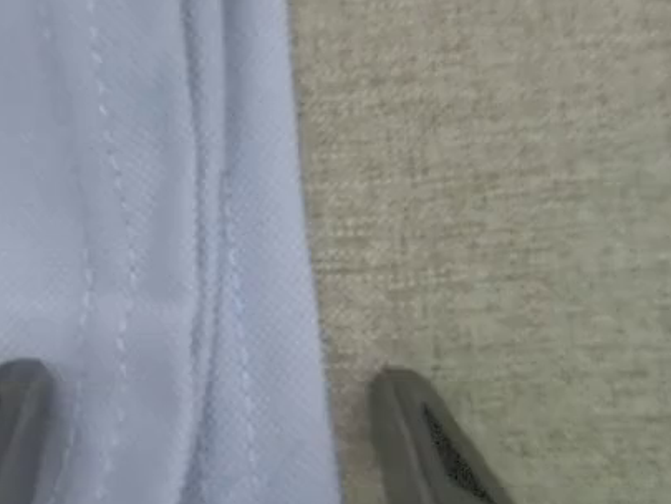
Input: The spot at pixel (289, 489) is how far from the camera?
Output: 0.096m
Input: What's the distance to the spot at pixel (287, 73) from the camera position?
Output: 0.111m
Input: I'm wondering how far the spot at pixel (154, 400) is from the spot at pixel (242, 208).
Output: 0.027m
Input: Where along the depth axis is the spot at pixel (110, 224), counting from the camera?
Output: 0.105m
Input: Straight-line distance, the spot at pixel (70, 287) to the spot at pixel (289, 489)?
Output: 0.040m
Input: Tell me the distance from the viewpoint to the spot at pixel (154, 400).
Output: 0.098m
